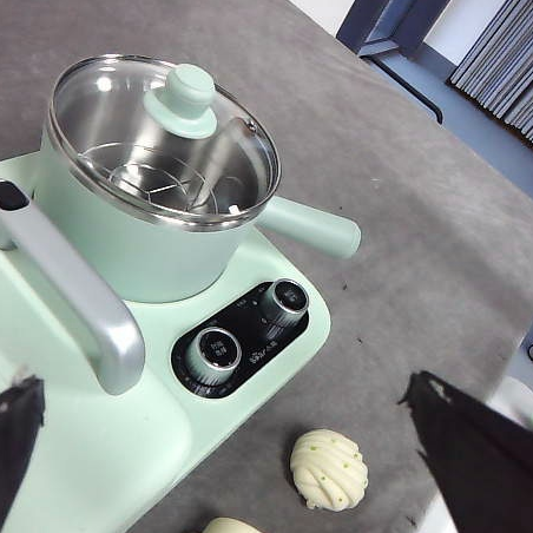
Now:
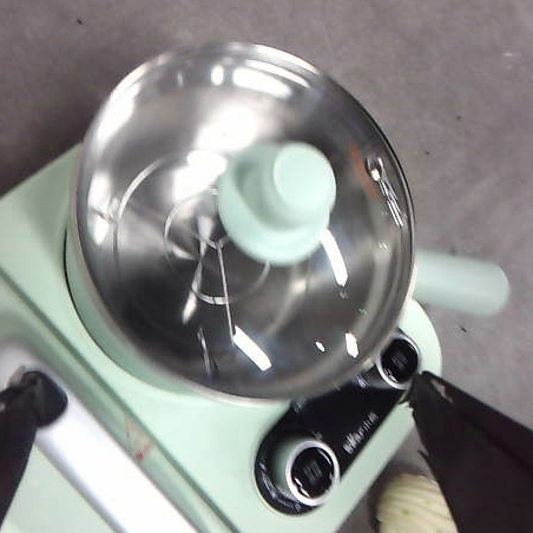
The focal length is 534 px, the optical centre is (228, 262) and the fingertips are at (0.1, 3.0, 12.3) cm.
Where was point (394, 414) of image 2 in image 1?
[291, 345]
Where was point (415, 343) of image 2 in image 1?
[303, 288]
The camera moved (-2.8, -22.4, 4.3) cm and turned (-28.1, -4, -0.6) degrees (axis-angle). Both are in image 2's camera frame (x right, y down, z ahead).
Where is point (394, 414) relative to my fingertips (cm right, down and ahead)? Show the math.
Match in image 1: (291, 345)
Lens distortion: small
Without the rotation = (291, 345) rotated by (28.1, 4, 0.6) degrees = (334, 76)
Shift in y = 76 - 414 = -338 px
Pixels from centre = 76 - 262 = -186 px
Depth = (focal length * move down - pixels from centre * move ahead) / shift = (534 * (-22.4) - (-186) * 4.3) / (-338) = (-11961.6 - (-799.8)) / (-338) = -11161.8 / (-338) = 33.0 cm
Right of the camera = (x - centre x) * depth / focal length = (394 - 228) * 33.0 / 534 = 10.3 cm
Down from the camera = (y - centre y) * depth / focal length = (414 - 262) * 33.0 / 534 = 9.4 cm
Offset = (right, down, depth) - fingertips = (10.3, 9.4, 33.0) - (0.1, 3.0, 12.3) = (10.2, 6.4, 20.7) cm
Is that point where the fingertips would close? no
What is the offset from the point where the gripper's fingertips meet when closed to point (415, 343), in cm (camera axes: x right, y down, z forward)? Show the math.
Match in image 1: (303, 288)
Lens distortion: small
Without the rotation = (303, 288) rotated by (28.1, 4, 0.6) degrees = (353, 9)
Shift in y = 9 - 343 = -334 px
Pixels from centre = 9 - 262 = -253 px
Depth = (focal length * move down - pixels from centre * move ahead) / shift = (534 * (-22.4) - (-253) * 4.3) / (-334) = (-11961.6 - (-1087.9)) / (-334) = -10873.7 / (-334) = 32.6 cm
Right of the camera = (x - centre x) * depth / focal length = (415 - 228) * 32.6 / 534 = 11.4 cm
Down from the camera = (y - centre y) * depth / focal length = (343 - 262) * 32.6 / 534 = 4.9 cm
Offset = (right, down, depth) - fingertips = (11.4, 4.9, 32.6) - (0.1, 3.0, 12.3) = (11.3, 1.9, 20.3) cm
Is that point where the fingertips would close? no
